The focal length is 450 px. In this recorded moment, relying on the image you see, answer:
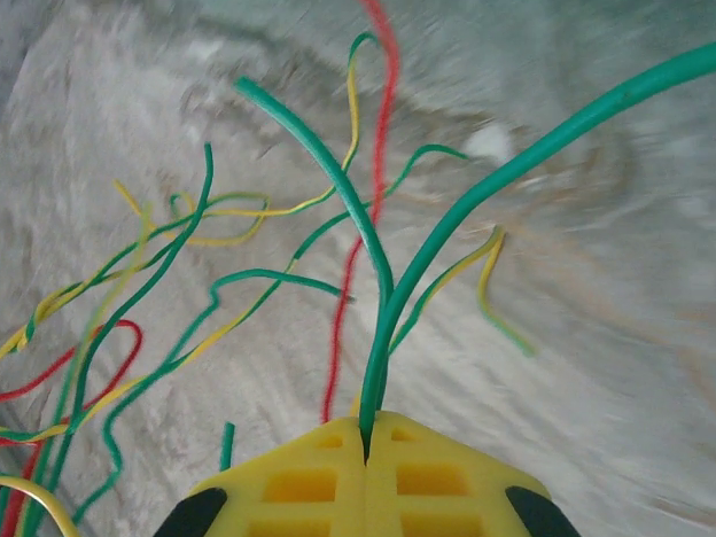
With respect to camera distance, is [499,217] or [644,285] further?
[499,217]

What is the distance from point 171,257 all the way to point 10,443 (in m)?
0.215

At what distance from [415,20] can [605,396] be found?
0.191 metres

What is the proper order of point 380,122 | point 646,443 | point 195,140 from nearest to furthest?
point 646,443, point 380,122, point 195,140

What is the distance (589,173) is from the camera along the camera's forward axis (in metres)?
0.169

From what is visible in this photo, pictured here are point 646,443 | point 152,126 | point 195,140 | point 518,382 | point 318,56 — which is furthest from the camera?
point 152,126

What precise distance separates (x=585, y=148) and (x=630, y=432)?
0.340ft

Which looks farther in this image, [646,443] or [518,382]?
[518,382]

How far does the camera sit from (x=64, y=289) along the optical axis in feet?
1.134

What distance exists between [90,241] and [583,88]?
340 millimetres

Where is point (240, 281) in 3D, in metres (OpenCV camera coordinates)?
(-0.066, 0.007, 0.251)

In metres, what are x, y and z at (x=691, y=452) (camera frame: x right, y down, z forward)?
(0.105, 0.058, 0.138)

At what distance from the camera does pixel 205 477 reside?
23.8 centimetres

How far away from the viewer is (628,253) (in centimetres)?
15.7

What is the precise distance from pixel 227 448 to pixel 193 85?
23.8 cm

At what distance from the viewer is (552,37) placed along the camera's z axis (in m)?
0.186

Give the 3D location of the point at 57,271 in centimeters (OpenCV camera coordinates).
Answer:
(-24.0, 0.2, 35.7)

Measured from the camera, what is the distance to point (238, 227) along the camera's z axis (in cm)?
26.0

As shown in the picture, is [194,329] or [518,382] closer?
[518,382]

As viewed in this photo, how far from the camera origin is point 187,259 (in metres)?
0.278

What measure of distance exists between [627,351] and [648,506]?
49 millimetres

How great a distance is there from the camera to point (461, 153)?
0.197 m

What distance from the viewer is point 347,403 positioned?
0.203m
